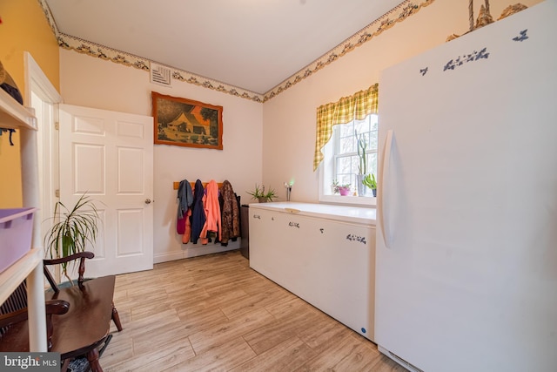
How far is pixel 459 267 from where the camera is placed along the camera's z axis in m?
1.02

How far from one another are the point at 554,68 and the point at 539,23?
19 centimetres

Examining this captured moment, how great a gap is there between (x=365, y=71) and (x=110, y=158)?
119 inches

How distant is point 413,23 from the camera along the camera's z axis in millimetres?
1828

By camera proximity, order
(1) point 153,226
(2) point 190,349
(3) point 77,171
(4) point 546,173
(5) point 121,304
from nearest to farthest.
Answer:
(4) point 546,173
(2) point 190,349
(5) point 121,304
(3) point 77,171
(1) point 153,226

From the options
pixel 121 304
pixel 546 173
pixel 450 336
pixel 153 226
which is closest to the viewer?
pixel 546 173

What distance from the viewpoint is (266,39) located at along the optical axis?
7.80 ft

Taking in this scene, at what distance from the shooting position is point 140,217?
2662 millimetres

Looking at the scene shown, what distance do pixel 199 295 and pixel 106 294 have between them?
2.90 feet

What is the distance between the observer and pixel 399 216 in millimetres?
1214

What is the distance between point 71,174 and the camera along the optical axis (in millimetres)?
2311

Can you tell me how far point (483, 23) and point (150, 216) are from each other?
335 centimetres

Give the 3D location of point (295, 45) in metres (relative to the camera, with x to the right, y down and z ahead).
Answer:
(0.20, -1.64, 2.48)

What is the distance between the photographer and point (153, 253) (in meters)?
2.87

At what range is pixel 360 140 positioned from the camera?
2.32m

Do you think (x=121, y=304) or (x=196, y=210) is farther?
(x=196, y=210)

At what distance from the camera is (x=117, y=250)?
8.29 feet

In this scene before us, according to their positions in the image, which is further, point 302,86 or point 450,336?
point 302,86

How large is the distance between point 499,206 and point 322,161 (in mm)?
1847

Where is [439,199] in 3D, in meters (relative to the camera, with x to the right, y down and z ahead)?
(0.81, 0.07, 1.07)

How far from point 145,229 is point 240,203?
4.60 ft

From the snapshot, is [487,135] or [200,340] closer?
[487,135]

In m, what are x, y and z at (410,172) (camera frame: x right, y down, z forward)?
(0.73, -0.07, 1.17)
